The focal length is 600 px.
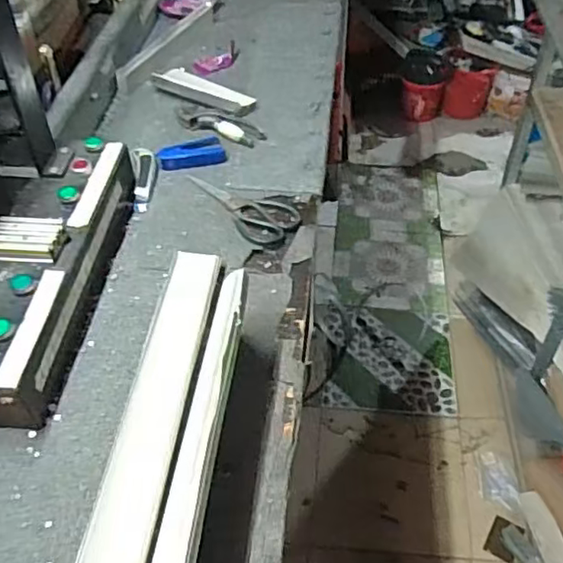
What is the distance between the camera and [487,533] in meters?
1.489

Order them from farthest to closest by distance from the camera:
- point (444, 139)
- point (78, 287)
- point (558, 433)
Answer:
1. point (444, 139)
2. point (558, 433)
3. point (78, 287)

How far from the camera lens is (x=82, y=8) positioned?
125.9 centimetres

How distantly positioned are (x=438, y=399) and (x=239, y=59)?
1.121m

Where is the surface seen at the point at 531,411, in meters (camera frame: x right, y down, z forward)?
(0.529, 0.275, 1.237)

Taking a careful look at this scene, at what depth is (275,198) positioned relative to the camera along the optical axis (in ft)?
3.215

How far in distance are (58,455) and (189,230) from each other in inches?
15.21

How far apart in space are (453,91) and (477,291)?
1.297 metres

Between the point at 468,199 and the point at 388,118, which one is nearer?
the point at 468,199

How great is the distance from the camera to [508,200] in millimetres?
1581

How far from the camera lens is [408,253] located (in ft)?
7.245

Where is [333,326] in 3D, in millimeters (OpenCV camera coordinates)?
(172, 149, 1960)

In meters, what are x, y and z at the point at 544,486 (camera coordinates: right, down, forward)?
(0.625, 0.488, 1.386)

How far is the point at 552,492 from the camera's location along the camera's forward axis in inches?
53.68

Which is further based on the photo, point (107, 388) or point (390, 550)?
point (390, 550)

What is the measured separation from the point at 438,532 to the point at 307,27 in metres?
1.261

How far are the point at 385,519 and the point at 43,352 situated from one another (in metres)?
1.112

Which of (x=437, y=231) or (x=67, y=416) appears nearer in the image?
(x=67, y=416)

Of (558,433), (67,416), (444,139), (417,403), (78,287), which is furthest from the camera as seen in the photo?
(444,139)

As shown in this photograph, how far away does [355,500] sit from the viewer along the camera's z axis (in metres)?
1.532

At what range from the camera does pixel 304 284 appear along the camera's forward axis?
2.780 ft

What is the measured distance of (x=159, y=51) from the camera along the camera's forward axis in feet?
4.242

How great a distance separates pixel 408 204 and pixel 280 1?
3.636 ft
